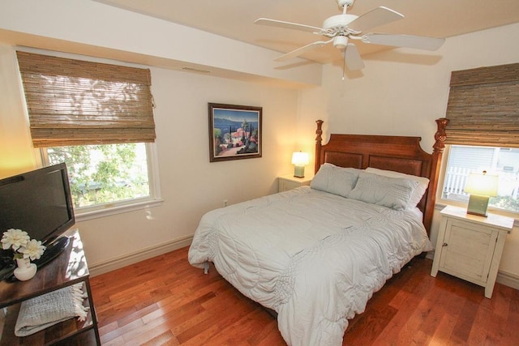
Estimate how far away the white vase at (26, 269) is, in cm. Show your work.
Opposite edges: (14, 270), (37, 270)
Real size: about 13.2 cm
Size in the image = 37 - 14 = 23 px
Focal length: about 240 px
Depth = focal length * real size / size in the image = 240 * 13.2 / 23 = 137.7 cm
